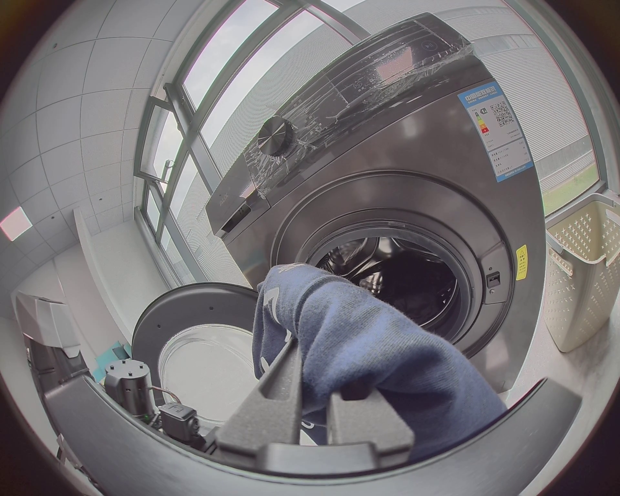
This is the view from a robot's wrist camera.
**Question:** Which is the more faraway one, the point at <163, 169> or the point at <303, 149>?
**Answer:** the point at <163, 169>

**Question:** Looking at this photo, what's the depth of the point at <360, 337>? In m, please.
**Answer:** 0.060m

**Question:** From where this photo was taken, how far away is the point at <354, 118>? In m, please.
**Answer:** 0.165m

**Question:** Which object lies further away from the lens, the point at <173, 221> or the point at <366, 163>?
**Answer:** the point at <173, 221>

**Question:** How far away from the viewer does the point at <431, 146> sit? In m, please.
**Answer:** 0.146m

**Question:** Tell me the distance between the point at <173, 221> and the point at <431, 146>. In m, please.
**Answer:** 3.025m

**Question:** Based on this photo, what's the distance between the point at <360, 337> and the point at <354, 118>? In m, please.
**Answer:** 0.217m

